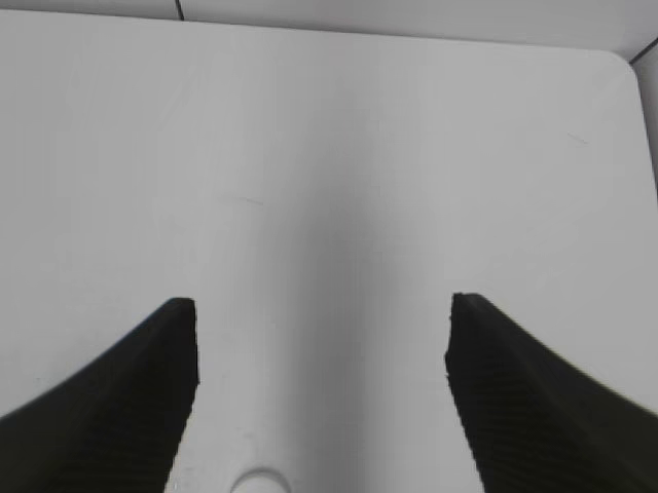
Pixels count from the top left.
Give me the range from the camera to the spot at column 93, row 309. Roughly is fine.
Answer:
about 34 centimetres
What's the distance between the spot at column 620, row 303 and the spot at column 93, row 309? Roughly is fine.
Answer:
about 37 centimetres
Where along the depth axis is the spot at column 231, row 353, counting from the camera? Roughly is fine.
Answer:
about 34 centimetres
How far does the spot at column 416, row 364 sit from the spot at column 557, row 144? Roughly is fine.
Answer:
about 20 centimetres
How far does the camera sit from the spot at column 106, row 236? Roughly is fine.
Answer:
about 35 centimetres
Tell me how far it is between the spot at column 106, row 236 and the spot at column 231, row 353. Roughly is fine.
Answer:
about 12 centimetres
